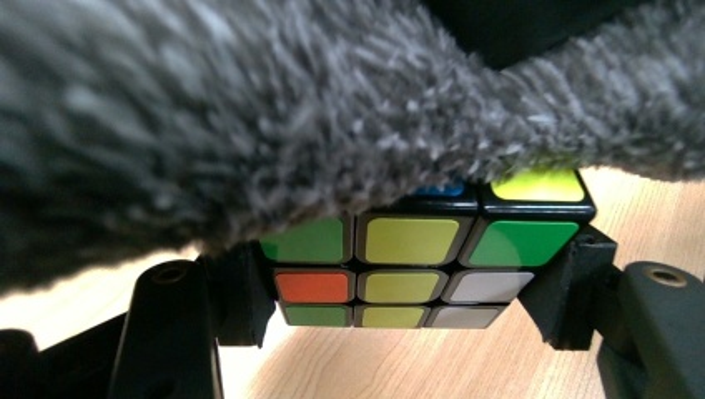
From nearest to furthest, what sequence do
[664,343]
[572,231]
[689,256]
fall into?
[664,343] < [572,231] < [689,256]

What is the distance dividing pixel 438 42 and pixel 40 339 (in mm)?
246

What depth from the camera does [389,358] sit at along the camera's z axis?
179 millimetres

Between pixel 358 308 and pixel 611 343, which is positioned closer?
pixel 611 343

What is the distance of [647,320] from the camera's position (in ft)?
0.22

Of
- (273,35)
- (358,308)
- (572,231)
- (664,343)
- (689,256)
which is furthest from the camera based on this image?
(689,256)

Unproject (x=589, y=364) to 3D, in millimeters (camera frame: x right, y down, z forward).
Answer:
(116, 81, 175)

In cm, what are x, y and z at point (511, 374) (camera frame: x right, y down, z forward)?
(7.7, 8.5, 17.3)

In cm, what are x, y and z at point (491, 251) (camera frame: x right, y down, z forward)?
(3.4, 1.3, 8.8)

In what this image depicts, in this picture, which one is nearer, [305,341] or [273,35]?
[273,35]

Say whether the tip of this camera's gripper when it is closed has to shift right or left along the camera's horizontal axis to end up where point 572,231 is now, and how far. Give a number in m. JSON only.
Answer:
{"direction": "right", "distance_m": 0.041}

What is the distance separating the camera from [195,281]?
0.08 meters

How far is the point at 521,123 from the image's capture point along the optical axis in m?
0.06

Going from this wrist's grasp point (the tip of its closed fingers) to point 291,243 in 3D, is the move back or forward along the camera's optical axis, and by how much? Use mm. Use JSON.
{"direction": "back", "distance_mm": 28}

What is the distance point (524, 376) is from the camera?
6.79 inches

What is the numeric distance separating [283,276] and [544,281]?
2.75 inches

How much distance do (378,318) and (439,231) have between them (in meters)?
0.05

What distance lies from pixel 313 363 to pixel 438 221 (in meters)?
0.13

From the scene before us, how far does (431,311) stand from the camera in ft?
0.37

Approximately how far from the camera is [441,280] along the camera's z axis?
0.10 metres

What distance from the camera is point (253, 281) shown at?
3.52 inches

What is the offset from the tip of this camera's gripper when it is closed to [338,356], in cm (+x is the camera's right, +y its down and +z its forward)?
(-1.7, 7.1, 6.7)

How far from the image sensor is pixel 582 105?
5.2 cm

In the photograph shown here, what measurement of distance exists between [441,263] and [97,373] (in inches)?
3.05

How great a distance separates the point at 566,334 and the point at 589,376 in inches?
4.35

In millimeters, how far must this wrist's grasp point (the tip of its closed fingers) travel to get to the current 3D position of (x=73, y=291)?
198

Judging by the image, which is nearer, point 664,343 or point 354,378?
point 664,343
